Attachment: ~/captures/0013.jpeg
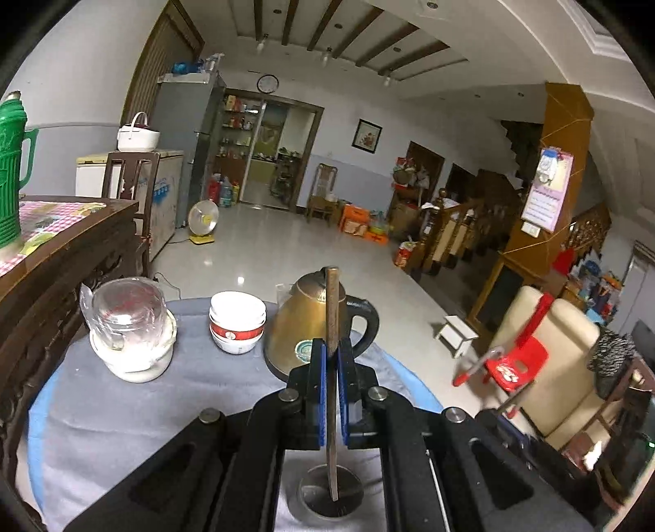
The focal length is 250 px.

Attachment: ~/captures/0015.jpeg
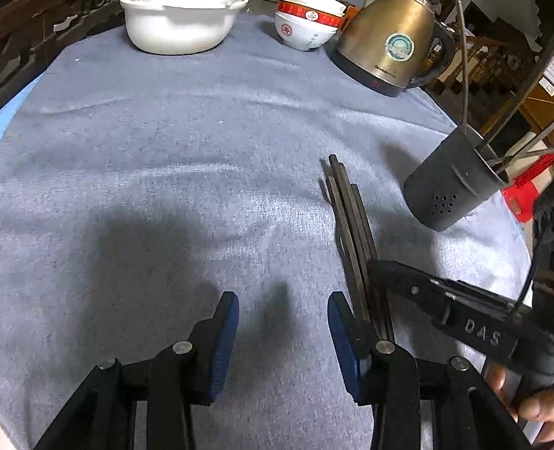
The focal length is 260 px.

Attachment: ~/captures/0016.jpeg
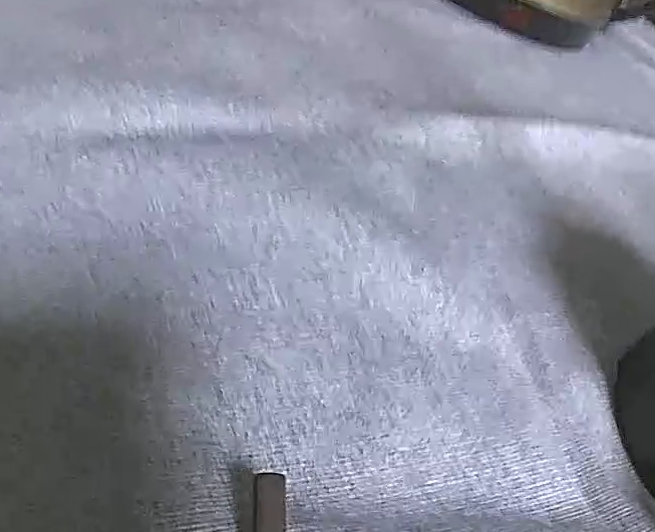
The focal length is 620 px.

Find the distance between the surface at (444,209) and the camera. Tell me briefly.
Depth: 0.22 metres.
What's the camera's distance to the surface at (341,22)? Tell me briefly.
Looks like 0.28 metres.
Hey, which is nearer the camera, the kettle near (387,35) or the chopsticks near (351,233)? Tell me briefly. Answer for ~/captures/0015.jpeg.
The chopsticks is nearer.
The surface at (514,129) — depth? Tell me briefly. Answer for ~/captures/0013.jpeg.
Maybe 2.90 metres.
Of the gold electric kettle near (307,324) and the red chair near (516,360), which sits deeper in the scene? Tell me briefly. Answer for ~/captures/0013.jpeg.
The red chair sits farther back.
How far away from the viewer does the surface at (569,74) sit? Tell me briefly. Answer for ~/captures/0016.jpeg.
That's 0.34 metres.
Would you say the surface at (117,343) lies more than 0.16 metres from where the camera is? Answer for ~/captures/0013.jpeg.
yes
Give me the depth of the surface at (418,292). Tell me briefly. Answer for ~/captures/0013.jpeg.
2.80 metres or so.
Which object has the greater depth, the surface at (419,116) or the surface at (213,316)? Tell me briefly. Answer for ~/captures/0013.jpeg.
The surface at (419,116) is further.
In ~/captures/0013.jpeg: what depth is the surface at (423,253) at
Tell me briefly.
Its depth is about 3.13 metres.
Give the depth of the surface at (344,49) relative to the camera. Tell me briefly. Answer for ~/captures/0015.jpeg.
0.37 metres.
